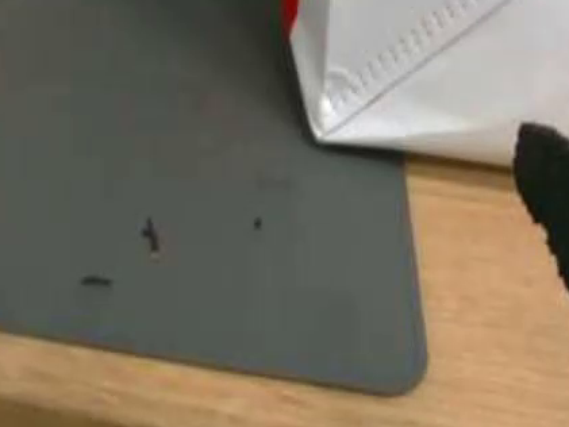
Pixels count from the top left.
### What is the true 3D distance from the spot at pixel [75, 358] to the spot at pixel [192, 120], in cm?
Approx. 11.6 centimeters

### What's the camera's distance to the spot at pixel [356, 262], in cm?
Approx. 24.1 centimeters

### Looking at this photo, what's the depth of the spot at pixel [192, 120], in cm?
Approx. 29.4 centimeters

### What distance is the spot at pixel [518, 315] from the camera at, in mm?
Approx. 236 millimeters

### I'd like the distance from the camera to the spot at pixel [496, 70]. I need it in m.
Approx. 0.256 meters

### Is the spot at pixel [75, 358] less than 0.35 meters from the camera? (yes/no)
Yes

